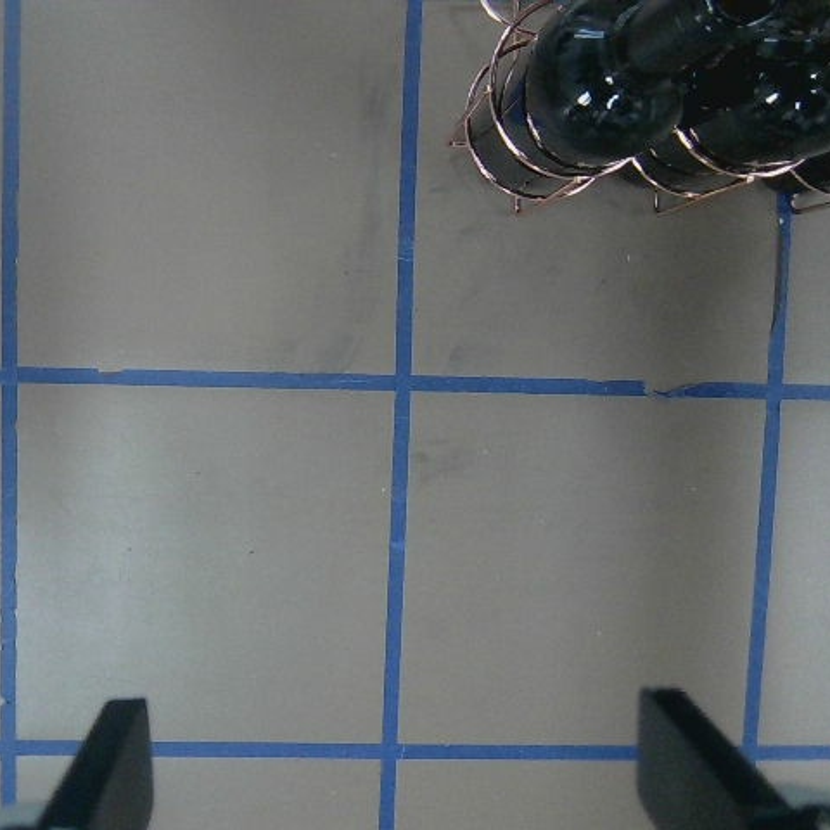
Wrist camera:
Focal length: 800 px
the bottle at (595, 99) horizontal side vs hand: Right.
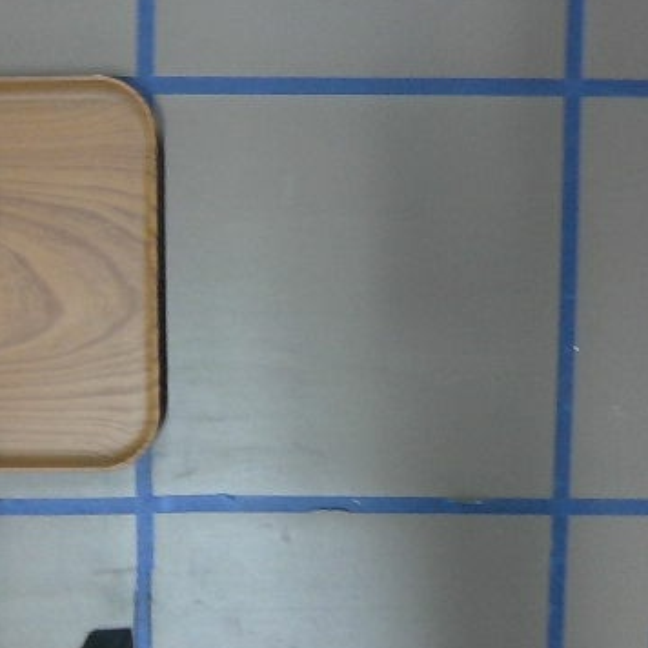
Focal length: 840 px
the tray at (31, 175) horizontal side vs hand: Left.
